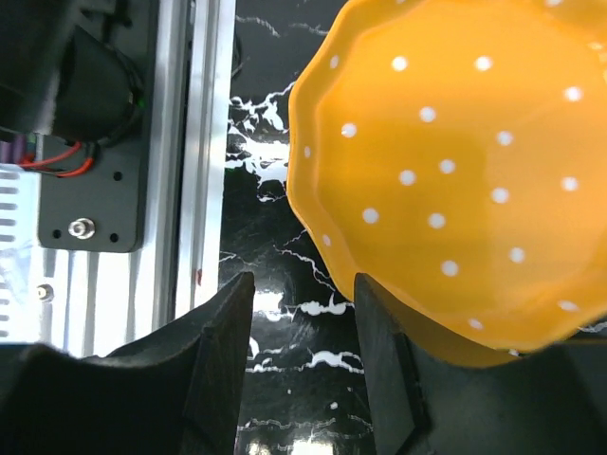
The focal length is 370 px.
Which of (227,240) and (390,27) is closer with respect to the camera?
(390,27)

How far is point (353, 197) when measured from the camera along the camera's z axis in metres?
0.191

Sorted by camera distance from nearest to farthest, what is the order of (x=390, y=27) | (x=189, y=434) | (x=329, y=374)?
1. (x=189, y=434)
2. (x=390, y=27)
3. (x=329, y=374)

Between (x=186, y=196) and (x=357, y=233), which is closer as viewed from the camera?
(x=357, y=233)

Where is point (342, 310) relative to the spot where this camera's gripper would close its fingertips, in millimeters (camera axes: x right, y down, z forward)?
(25, 31, 90)

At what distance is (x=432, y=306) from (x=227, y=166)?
15.3 cm

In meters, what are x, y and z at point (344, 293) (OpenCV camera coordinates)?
(0.018, 0.030, 0.182)

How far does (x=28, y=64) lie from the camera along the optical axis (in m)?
0.139

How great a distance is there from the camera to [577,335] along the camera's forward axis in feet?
0.749

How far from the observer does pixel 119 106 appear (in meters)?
0.224

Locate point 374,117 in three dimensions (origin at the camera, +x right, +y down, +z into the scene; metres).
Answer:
(0.035, -0.059, 0.192)

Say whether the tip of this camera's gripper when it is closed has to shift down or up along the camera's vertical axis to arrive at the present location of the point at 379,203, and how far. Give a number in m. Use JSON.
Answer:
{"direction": "up", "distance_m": 0.034}

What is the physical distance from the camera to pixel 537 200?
0.190 meters

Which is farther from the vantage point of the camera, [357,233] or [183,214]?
[183,214]

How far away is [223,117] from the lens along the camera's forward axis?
0.808 feet

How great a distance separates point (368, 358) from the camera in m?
0.112

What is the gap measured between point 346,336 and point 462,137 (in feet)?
0.449

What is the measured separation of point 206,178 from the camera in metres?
0.252

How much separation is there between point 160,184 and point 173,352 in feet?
0.662

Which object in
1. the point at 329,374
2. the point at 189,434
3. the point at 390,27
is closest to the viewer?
the point at 189,434

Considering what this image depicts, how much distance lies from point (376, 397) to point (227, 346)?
0.043m

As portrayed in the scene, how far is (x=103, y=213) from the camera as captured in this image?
0.242 m

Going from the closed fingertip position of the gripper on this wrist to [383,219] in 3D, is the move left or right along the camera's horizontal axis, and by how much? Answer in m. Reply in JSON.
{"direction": "right", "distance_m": 0.041}

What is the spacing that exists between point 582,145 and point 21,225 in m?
0.349

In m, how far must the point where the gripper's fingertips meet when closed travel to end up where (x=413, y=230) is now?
0.072

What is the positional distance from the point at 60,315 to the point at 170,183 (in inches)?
4.61

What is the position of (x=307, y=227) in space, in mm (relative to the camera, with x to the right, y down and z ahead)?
(0, -2, 182)
